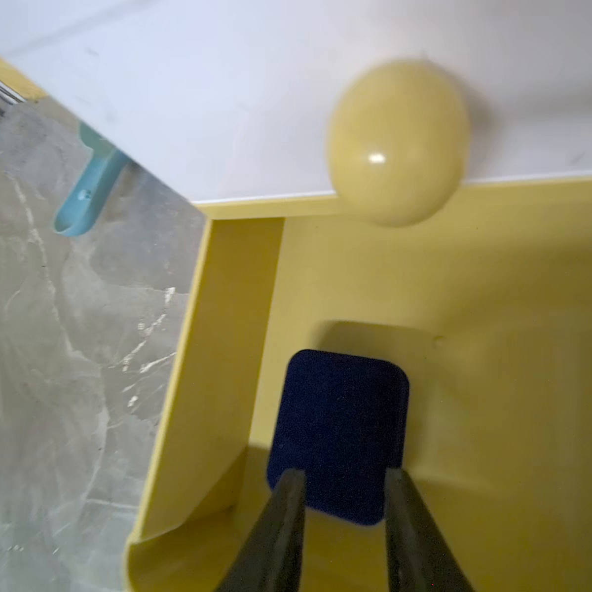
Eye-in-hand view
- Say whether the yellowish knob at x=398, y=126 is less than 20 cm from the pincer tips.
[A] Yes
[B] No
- A
